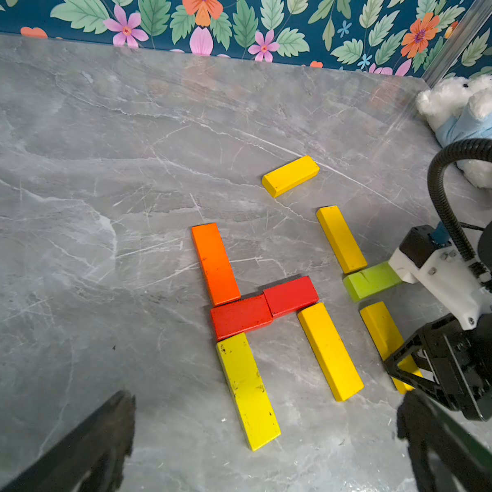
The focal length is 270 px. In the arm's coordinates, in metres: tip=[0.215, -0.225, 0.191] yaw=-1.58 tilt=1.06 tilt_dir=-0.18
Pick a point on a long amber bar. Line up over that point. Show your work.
Long amber bar: pixel (329, 350)
Spot straight below the gripper: (214, 423)
Gap right in the picture ≈ 0.110 m
Gap up in the picture ≈ 0.061 m
Picture right, in the arm's axes = (cos(yaw), sin(yaw)) = (cos(-1.58), sin(-1.58)) = (-0.009, -1.000)
Picture up, in the arm's axes = (-sin(yaw), cos(yaw)) = (1.000, -0.009)
Move = gap right × picture right + gap up × picture up = 0.110 × (-0.009, -1.000) + 0.061 × (1.000, -0.009) = (0.060, -0.111) m
Goal = tip + move = (0.215, -0.225) + (0.060, -0.111) = (0.275, -0.336) m
Distance to move = √(0.060² + (-0.111)²) = 0.126 m
Lined up before moving (within 0.02 m)? 0.126 ≥ 0.02, so no
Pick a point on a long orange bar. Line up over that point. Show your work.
Long orange bar: pixel (215, 265)
Spot straight below the gripper: (214, 423)
Gap right in the picture ≈ -0.017 m
Gap up in the picture ≈ 0.136 m
Picture right, in the arm's axes = (cos(yaw), sin(yaw)) = (cos(-1.58), sin(-1.58)) = (-0.009, -1.000)
Picture up, in the arm's axes = (-sin(yaw), cos(yaw)) = (1.000, -0.009)
Move = gap right × picture right + gap up × picture up = -0.017 × (-0.009, -1.000) + 0.136 × (1.000, -0.009) = (0.136, 0.016) m
Goal = tip + move = (0.215, -0.225) + (0.136, 0.016) = (0.351, -0.209) m
Distance to move = √(0.136² + 0.016²) = 0.137 m
Lined up before moving (within 0.02 m)? 0.137 ≥ 0.02, so no
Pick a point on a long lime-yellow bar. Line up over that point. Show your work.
Long lime-yellow bar: pixel (247, 392)
Spot straight below the gripper: (214, 423)
Gap right in the picture ≈ 0.025 m
Gap up in the picture ≈ 0.022 m
Picture right, in the arm's axes = (cos(yaw), sin(yaw)) = (cos(-1.58), sin(-1.58)) = (-0.009, -1.000)
Picture up, in the arm's axes = (-sin(yaw), cos(yaw)) = (1.000, -0.009)
Move = gap right × picture right + gap up × picture up = 0.025 × (-0.009, -1.000) + 0.022 × (1.000, -0.009) = (0.022, -0.025) m
Goal = tip + move = (0.215, -0.225) + (0.022, -0.025) = (0.237, -0.250) m
Distance to move = √(0.022² + (-0.025)²) = 0.033 m
Lined up before moving (within 0.02 m)? 0.033 ≥ 0.02, so no
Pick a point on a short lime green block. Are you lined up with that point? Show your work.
Short lime green block: pixel (370, 281)
Spot straight below the gripper: (214, 423)
Gap right in the picture ≈ 0.174 m
Gap up in the picture ≈ 0.144 m
Picture right, in the arm's axes = (cos(yaw), sin(yaw)) = (cos(-1.58), sin(-1.58)) = (-0.009, -1.000)
Picture up, in the arm's axes = (-sin(yaw), cos(yaw)) = (1.000, -0.009)
Move = gap right × picture right + gap up × picture up = 0.174 × (-0.009, -1.000) + 0.144 × (1.000, -0.009) = (0.142, -0.175) m
Goal = tip + move = (0.215, -0.225) + (0.142, -0.175) = (0.357, -0.400) m
Distance to move = √(0.142² + (-0.175)²) = 0.225 m
Lined up (within 0.02 m)? 0.225 ≥ 0.02, so no
